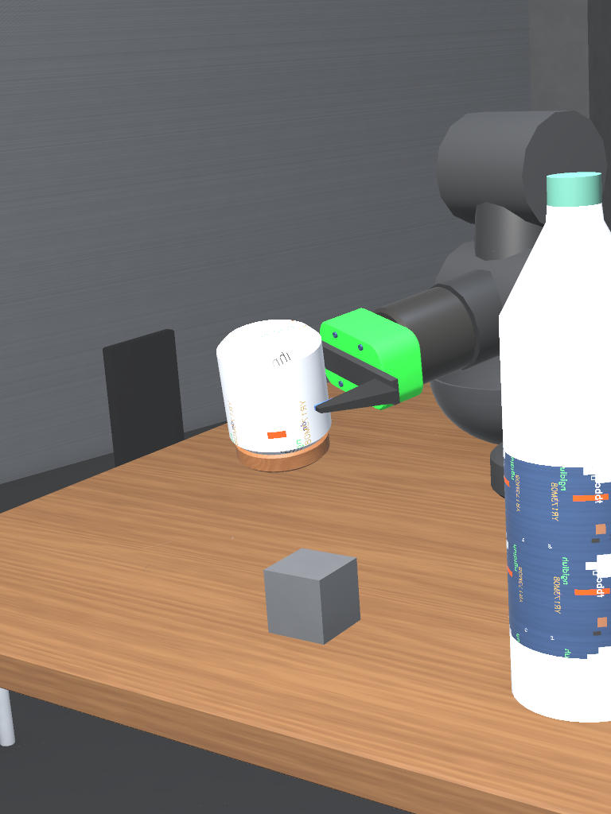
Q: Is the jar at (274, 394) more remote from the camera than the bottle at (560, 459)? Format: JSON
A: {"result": true}
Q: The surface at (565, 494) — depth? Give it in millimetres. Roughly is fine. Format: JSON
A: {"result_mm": 758}
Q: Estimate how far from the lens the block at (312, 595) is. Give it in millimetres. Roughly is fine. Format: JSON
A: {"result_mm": 915}
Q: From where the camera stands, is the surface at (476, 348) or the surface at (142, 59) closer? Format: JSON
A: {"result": "surface at (476, 348)"}
